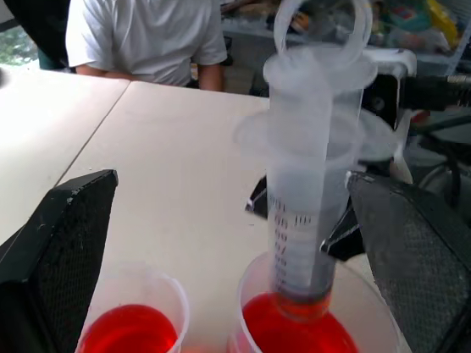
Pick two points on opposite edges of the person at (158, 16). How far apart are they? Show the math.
Actual size ≈ 46.0 cm
Edge pixels: (69, 7), (221, 24)
Apparent size = √((221 − 69)² + (24 − 7)²) = 153 px
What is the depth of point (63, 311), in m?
0.066
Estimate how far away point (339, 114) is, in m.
0.116
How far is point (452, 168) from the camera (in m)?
0.253
